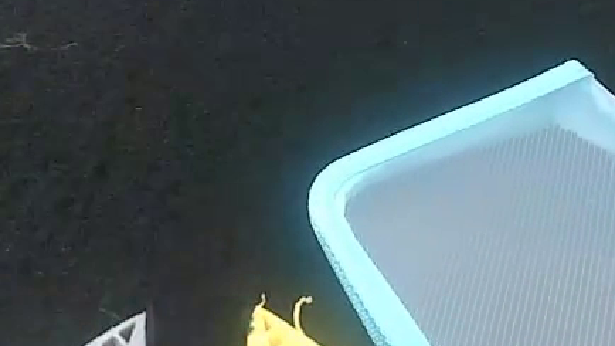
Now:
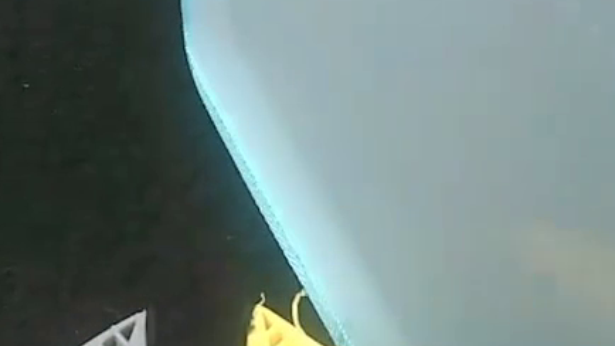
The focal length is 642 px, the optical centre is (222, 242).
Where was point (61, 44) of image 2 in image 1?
[178, 76]
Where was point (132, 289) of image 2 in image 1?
[209, 323]
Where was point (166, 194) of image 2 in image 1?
[253, 240]
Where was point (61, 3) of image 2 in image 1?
[184, 36]
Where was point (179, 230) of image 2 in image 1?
[260, 276]
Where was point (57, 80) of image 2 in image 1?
[169, 109]
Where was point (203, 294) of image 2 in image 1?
hidden
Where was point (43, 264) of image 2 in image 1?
[131, 280]
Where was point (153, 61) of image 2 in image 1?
[260, 111]
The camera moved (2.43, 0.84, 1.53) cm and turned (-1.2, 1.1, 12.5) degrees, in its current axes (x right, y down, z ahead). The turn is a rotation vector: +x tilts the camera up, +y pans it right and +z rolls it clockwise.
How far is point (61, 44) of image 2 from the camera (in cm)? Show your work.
In image 1: (178, 76)
Lens distortion: small
Corrected for the turn = (178, 76) rotated by (1.2, -1.1, -12.5) degrees = (129, 76)
Disparity in x = 129 - 61 = 68 px
Pixels from centre = 129 - 222 = -93 px
Depth = (focal length * move right - pixels from centre * move ahead) / disparity = (642 * 2.43 - (-93) * 1.53) / 68 = (1560.06 - (-142.29)) / 68 = 1702.35 / 68 = 25.0 cm
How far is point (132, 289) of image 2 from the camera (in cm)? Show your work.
In image 1: (209, 323)
Lens distortion: small
Corrected for the turn = (209, 323) rotated by (1.2, -1.1, -12.5) degrees = (213, 312)
Disparity in x = 213 - 132 = 81 px
Pixels from centre = 213 - 222 = -9 px
Depth = (focal length * move right - pixels from centre * move ahead) / disparity = (642 * 2.43 - (-9) * 1.53) / 81 = (1560.06 - (-13.77)) / 81 = 1573.83 / 81 = 19.4 cm
